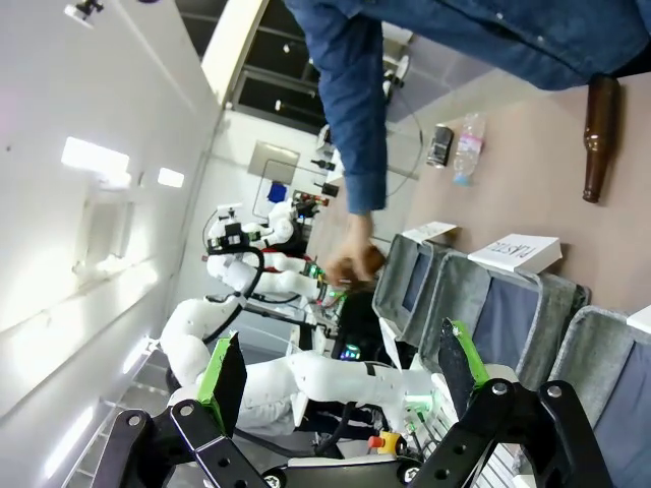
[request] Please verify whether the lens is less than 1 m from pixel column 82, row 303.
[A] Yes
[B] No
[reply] B
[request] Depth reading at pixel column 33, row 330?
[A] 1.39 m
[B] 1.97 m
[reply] B
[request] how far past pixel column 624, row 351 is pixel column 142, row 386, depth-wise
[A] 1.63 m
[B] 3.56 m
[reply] B
